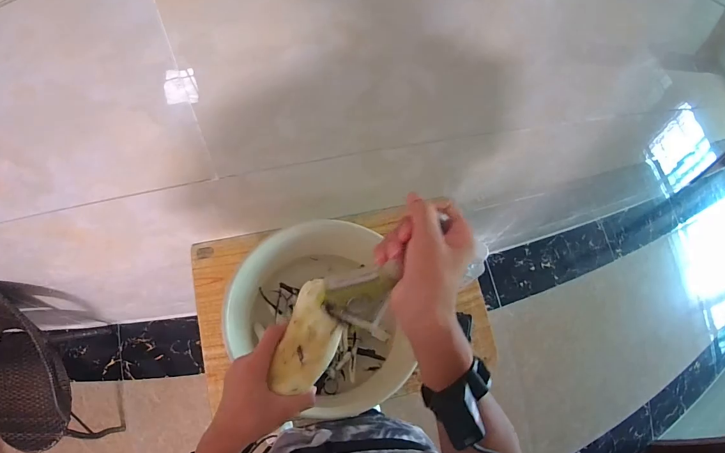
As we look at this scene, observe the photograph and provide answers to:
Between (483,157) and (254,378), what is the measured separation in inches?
25.69

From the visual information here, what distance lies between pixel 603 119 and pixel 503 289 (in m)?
1.094

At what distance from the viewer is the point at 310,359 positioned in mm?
391

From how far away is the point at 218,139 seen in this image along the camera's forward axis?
1.673ft

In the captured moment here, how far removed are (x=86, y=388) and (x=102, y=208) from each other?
1235 mm

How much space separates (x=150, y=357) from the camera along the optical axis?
4.586 feet

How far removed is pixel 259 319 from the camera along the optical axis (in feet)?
2.471

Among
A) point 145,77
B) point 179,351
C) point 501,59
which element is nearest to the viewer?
point 145,77

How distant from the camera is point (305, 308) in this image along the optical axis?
15.90 inches

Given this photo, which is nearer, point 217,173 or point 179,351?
point 217,173

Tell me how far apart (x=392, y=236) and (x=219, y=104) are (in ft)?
0.871

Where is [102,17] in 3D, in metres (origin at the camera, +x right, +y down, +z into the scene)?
(-0.239, -0.200, 0.273)

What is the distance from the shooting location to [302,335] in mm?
391

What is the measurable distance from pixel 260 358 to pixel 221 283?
440 millimetres

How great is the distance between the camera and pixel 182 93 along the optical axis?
15.89 inches

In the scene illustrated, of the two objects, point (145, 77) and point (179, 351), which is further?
point (179, 351)

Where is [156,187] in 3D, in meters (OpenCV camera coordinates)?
(-0.321, -0.059, 0.557)

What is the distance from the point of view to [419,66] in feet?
1.589

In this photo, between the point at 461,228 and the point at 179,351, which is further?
the point at 179,351

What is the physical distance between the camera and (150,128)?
439 millimetres

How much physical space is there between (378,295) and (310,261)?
39.8 centimetres

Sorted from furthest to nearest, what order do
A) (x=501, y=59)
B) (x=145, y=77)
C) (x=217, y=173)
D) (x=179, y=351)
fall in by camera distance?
(x=179, y=351)
(x=217, y=173)
(x=501, y=59)
(x=145, y=77)

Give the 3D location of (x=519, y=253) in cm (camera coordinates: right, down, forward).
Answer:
(79.2, 14.3, 186.6)
